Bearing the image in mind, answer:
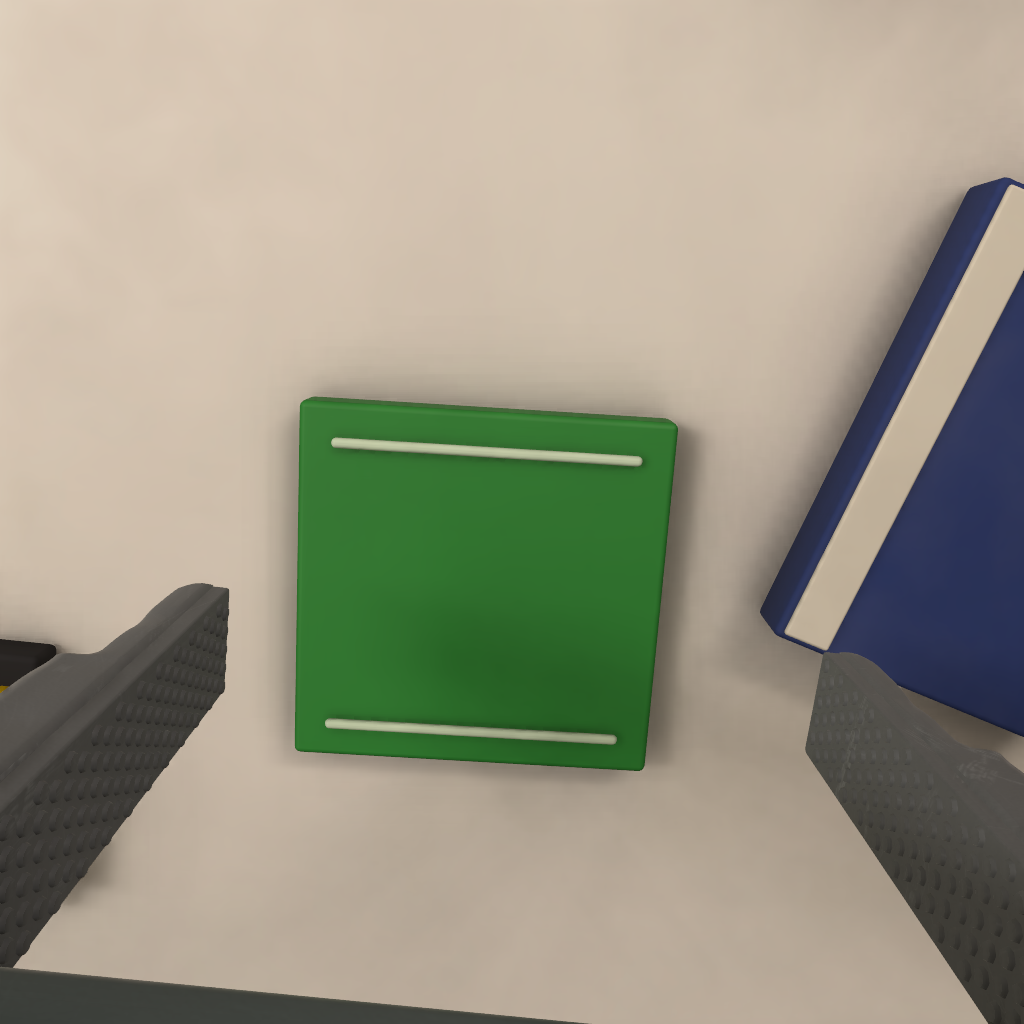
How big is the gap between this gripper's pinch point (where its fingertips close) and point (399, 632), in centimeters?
8.6

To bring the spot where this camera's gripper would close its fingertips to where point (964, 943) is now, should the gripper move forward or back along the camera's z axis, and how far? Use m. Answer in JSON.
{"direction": "back", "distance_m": 0.070}

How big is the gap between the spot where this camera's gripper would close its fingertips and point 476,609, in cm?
7.8

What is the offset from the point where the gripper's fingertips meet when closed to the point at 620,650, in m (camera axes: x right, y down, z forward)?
(0.031, 0.007, 0.079)

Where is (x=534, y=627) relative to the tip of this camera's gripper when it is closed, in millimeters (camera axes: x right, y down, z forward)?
(4, 0, 77)

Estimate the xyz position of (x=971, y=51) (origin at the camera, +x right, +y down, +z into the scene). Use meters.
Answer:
(0.129, -0.129, 0.263)

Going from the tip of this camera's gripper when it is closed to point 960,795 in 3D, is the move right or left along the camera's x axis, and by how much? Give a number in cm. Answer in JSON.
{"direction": "right", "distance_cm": 6.6}

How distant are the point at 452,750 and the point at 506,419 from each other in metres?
0.105

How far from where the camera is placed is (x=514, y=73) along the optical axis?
264mm

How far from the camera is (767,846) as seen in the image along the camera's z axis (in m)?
0.315

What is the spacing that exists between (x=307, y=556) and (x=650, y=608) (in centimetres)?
10.4

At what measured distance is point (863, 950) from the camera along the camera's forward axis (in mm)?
323

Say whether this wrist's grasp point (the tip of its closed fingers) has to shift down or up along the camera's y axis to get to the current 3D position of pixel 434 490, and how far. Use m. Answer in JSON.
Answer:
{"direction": "up", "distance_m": 0.041}

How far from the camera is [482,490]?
0.274 m

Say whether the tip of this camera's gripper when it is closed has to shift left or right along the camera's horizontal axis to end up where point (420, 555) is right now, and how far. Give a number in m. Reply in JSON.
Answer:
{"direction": "left", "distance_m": 0.030}

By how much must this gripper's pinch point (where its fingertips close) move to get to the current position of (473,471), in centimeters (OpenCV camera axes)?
(-1.4, -4.7, 6.7)

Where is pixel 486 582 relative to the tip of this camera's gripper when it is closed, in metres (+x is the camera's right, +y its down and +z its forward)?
(-0.010, -0.014, 0.074)

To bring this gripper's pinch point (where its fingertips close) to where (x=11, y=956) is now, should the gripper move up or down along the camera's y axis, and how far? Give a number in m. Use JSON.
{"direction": "down", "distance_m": 0.020}

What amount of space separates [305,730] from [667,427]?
14.4 cm

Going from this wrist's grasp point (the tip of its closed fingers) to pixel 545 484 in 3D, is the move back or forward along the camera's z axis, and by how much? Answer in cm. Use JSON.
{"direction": "forward", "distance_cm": 6.8}
